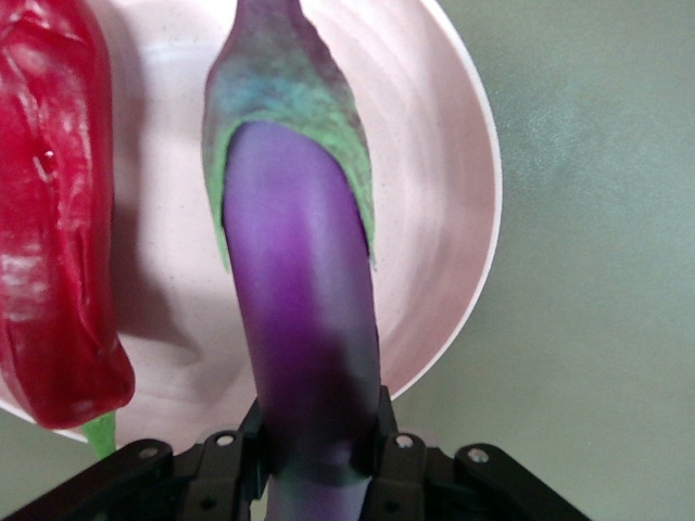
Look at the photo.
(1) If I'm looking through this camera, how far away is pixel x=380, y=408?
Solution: 138 mm
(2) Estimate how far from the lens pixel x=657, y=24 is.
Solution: 150 mm
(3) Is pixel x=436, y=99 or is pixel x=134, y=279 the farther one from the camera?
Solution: pixel x=134, y=279
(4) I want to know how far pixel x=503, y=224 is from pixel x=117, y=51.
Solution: 152 mm
